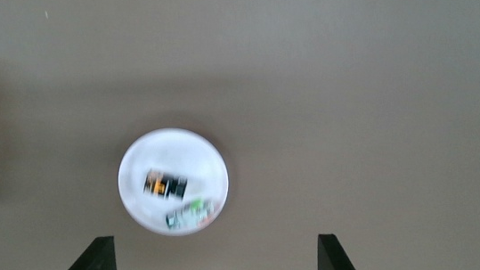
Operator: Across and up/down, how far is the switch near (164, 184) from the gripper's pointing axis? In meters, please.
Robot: 0.107 m left and 0.096 m down
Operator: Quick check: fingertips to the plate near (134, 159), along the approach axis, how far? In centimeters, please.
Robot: Approx. 41.4 cm
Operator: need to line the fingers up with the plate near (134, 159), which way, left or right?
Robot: Left
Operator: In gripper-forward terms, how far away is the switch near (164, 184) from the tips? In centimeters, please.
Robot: Approx. 39.2 cm
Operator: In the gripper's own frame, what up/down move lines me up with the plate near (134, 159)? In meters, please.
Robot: 0.062 m down
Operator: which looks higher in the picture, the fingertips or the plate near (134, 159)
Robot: The plate near (134, 159)
